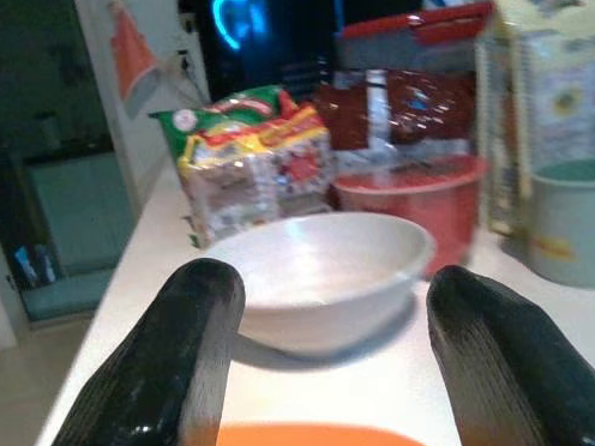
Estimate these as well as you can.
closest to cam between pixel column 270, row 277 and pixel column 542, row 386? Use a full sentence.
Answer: Pixel column 270, row 277 and pixel column 542, row 386 differ in depth, and the closer of them is pixel column 542, row 386.
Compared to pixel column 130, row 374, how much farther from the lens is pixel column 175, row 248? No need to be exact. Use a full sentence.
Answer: The depth offset of pixel column 175, row 248 relative to pixel column 130, row 374 is 50 cm.
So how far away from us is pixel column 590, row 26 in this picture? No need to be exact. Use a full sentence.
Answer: Pixel column 590, row 26 has a depth from the camera of 39 cm.
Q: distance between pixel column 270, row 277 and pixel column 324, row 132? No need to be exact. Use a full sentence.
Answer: The vector from pixel column 270, row 277 to pixel column 324, row 132 has a length of 16 cm.
